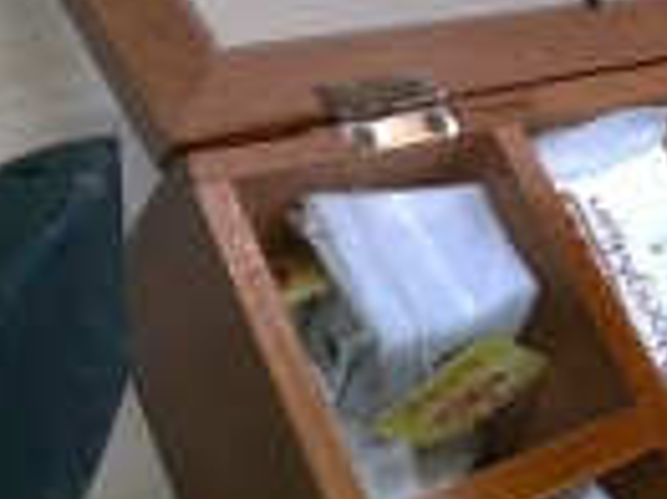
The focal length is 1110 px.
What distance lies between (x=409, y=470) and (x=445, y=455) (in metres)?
0.01

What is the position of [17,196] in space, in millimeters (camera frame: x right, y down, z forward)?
(-26, -5, 92)

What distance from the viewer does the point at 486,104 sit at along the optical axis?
0.680 feet

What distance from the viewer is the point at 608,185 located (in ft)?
0.76

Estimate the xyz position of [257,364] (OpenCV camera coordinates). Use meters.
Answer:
(-0.011, 0.017, 0.166)

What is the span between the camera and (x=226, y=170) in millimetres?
176

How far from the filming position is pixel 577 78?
222 millimetres

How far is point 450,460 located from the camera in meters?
0.21

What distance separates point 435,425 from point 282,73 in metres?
0.07

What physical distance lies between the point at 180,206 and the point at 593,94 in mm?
92

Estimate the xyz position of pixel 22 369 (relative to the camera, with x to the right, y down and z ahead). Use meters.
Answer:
(-0.022, 0.008, 0.080)

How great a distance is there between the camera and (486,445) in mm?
213

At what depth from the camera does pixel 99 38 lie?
0.19m

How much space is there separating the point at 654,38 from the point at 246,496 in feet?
0.45

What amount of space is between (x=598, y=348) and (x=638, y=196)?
0.05m

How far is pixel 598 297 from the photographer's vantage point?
196 millimetres

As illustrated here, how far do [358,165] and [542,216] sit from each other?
3.6 centimetres

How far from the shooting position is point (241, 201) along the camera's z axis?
7.06 inches
